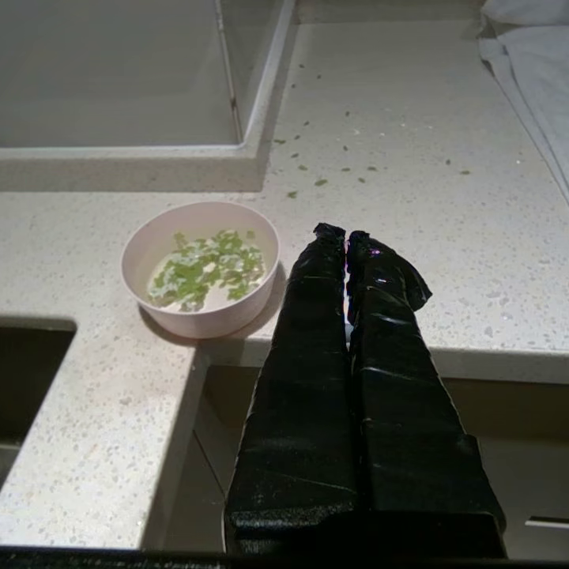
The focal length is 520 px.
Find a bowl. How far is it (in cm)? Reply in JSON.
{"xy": [201, 218], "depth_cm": 42.7}
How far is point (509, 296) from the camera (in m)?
0.396
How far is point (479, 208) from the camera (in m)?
0.466
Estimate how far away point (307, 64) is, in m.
0.681
